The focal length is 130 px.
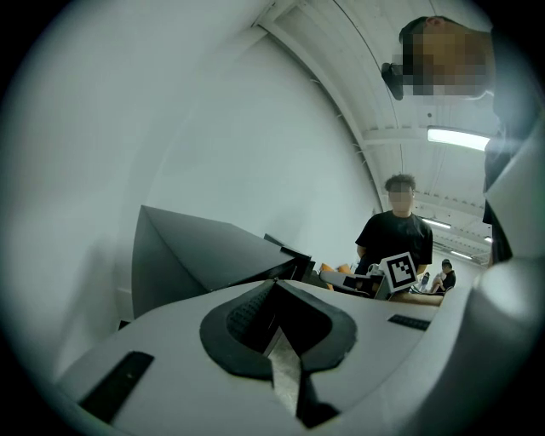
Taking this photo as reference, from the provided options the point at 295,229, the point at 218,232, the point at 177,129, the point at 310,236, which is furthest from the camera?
the point at 310,236

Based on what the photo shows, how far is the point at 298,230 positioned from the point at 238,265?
113.3cm

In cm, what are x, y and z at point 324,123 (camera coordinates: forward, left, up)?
(121.4, -57.7, 105.9)

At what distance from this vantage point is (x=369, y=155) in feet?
5.596

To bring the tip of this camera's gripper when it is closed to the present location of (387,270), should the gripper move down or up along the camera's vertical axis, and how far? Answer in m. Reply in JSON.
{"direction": "down", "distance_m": 0.043}

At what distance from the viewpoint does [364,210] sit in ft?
7.795

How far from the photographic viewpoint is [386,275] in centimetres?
17.4

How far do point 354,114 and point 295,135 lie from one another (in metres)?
1.229

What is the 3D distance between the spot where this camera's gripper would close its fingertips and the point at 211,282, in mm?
73

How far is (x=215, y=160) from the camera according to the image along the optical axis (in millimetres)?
710

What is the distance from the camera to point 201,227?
1.002 feet

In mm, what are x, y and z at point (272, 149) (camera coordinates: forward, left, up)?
(924, 1, 523)

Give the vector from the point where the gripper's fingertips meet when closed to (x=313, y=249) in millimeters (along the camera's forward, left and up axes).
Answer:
(1403, -492, -351)

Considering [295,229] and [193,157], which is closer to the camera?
[193,157]

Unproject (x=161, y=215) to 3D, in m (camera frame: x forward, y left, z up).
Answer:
(0.250, 0.266, 0.003)

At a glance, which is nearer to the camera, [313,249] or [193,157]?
[193,157]

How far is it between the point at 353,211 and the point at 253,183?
1941 mm

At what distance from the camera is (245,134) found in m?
0.778

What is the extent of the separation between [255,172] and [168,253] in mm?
827

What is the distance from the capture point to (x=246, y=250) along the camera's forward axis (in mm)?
271

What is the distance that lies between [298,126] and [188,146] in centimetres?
93.0

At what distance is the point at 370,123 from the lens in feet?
4.445

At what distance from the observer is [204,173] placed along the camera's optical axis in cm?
68.9

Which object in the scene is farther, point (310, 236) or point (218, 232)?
point (310, 236)

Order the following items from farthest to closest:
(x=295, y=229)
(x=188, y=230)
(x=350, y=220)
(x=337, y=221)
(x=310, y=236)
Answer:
(x=350, y=220)
(x=337, y=221)
(x=310, y=236)
(x=295, y=229)
(x=188, y=230)

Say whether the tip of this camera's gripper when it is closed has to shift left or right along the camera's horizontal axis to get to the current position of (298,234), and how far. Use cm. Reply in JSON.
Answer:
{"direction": "right", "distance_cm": 25.0}

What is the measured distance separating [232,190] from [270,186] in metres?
0.300
